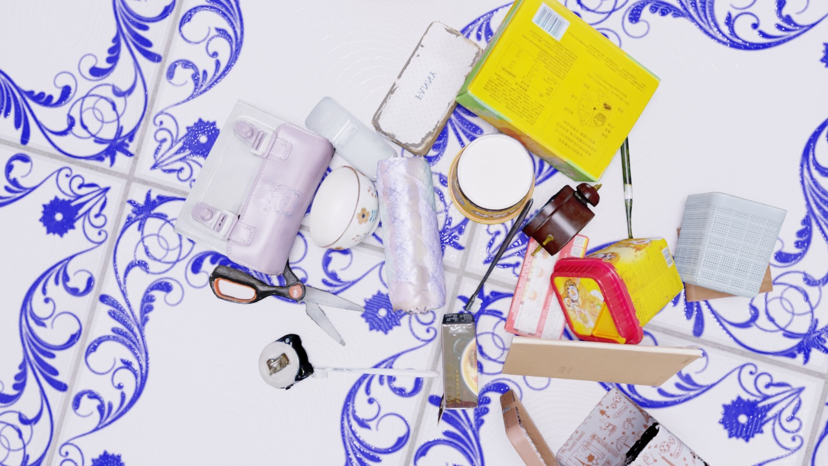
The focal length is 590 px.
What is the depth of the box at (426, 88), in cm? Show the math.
Opposite edges: (461, 34), (394, 143)
Actual size ≈ 17.5 cm
Apparent size = √((461 − 394)² + (143 − 34)²) = 128 px
Distance = focal length × actual size ÷ apparent size = 590 × 17.5 ÷ 128 = 80.7 cm
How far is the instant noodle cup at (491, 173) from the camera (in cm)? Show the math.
Opposite edges: (490, 134), (490, 224)
Actual size ≈ 11.6 cm
Apparent size = 224 − 134 = 90 px
Distance = focal length × actual size ÷ apparent size = 590 × 11.6 ÷ 90 = 76.0 cm
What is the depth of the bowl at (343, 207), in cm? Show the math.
Opposite edges: (343, 165), (343, 249)
Actual size ≈ 11.3 cm
Apparent size = 249 − 165 = 84 px
Distance = focal length × actual size ÷ apparent size = 590 × 11.3 ÷ 84 = 79.4 cm
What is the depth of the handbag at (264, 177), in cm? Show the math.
Opposite edges: (288, 122), (228, 258)
Actual size ≈ 19.8 cm
Apparent size = √((288 − 228)² + (258 − 122)²) = 149 px
Distance = focal length × actual size ÷ apparent size = 590 × 19.8 ÷ 149 = 78.4 cm
